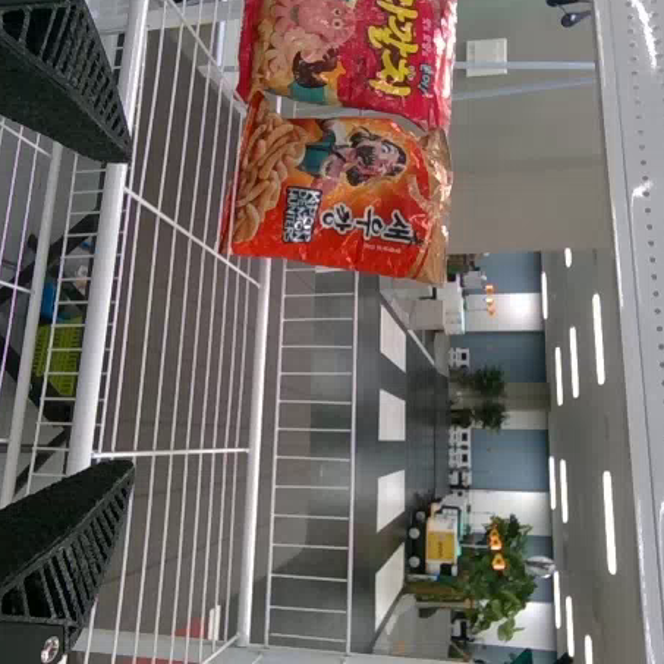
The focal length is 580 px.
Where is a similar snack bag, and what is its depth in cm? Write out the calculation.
Location: (346, 34)
Edge pixels: (243, 21), (453, 56)
Size in pixels = √((453 − 243)² + (56 − 21)²) = 213 px
Actual size ≈ 21.4 cm
Depth = focal length × actual size / size in pixels = 580 × 21.4 / 213 = 58.3 cm
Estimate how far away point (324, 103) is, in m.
0.568
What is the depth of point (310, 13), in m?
0.539
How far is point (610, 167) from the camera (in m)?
0.547
